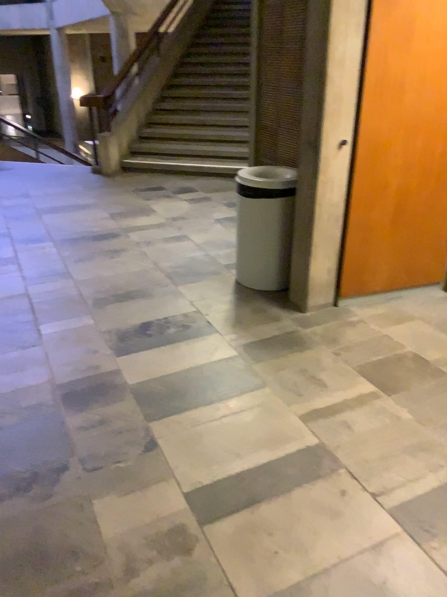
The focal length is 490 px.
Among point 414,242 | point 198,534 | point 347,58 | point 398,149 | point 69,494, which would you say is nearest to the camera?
point 198,534

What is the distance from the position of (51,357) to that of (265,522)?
1.45m

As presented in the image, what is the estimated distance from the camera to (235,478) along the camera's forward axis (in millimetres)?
1833

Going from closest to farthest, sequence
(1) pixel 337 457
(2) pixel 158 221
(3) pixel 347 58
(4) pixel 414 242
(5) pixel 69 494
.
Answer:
(5) pixel 69 494
(1) pixel 337 457
(3) pixel 347 58
(4) pixel 414 242
(2) pixel 158 221

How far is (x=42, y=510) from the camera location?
5.58ft

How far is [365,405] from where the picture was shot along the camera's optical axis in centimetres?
222

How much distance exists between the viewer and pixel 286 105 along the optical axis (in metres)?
3.44

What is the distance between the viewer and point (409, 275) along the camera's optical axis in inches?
122

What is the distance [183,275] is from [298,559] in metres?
2.25

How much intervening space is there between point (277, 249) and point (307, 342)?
706 mm

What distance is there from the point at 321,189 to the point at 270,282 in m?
0.78

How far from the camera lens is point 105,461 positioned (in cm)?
190

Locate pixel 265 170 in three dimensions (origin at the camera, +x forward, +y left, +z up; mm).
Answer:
(3387, -294, 835)

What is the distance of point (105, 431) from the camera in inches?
81.0

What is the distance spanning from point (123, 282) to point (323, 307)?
1.37 metres

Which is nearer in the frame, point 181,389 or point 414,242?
point 181,389

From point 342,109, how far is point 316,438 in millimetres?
1625

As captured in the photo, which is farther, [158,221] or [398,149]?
[158,221]

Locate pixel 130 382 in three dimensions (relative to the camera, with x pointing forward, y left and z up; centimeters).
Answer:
(237, 44, -43)

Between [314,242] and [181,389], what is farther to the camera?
[314,242]

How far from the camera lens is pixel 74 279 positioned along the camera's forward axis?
3445 mm

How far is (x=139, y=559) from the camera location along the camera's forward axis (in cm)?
153

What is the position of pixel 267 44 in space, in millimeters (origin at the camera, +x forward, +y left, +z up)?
(3383, -310, 1696)
